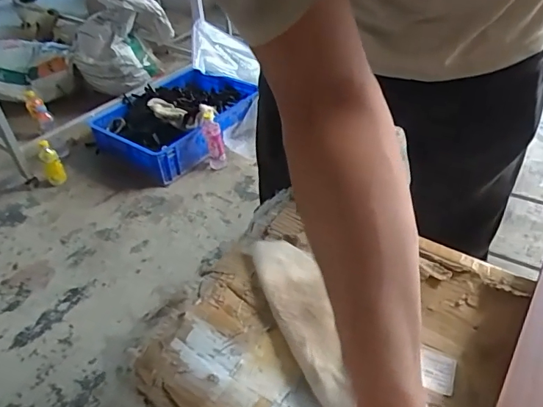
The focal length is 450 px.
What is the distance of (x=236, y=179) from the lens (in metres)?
1.60

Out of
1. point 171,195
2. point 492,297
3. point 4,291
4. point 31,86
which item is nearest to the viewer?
point 492,297

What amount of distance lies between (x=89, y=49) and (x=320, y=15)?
1862mm

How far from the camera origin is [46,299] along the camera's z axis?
1.23 meters

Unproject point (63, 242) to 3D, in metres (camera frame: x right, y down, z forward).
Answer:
(-0.642, 0.122, 1.385)

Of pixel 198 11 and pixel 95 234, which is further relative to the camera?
pixel 198 11

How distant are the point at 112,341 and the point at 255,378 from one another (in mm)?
822

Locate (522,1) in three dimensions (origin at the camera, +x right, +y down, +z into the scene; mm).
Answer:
(260, -210, 473)

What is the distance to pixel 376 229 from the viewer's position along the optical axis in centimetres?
30.9

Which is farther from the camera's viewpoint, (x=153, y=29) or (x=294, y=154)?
(x=153, y=29)

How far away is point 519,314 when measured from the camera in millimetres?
450

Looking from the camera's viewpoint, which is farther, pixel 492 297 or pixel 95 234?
pixel 95 234

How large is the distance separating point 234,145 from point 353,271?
1487 mm

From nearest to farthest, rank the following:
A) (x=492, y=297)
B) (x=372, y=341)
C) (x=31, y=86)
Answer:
(x=372, y=341) → (x=492, y=297) → (x=31, y=86)

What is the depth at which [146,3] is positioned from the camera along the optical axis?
5.981ft

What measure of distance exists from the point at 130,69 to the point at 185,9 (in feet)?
2.55

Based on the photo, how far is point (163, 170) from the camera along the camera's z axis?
5.081ft

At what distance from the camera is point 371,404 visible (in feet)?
0.88

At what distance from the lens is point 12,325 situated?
117.0 centimetres

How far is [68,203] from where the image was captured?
5.076ft

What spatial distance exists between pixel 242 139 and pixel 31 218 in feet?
2.62

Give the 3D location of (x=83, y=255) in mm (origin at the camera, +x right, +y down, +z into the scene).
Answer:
(-562, 155, 1341)

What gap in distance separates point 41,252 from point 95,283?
0.766 feet
